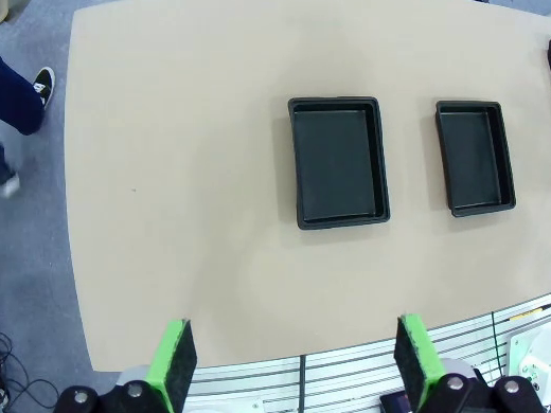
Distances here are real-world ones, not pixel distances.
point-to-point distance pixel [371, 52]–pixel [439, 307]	43.9 centimeters
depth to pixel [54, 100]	134.6 centimeters
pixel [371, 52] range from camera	57.9 centimeters
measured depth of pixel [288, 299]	55.7 centimeters
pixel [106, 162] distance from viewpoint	53.2 centimeters
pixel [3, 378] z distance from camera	131.0 centimeters
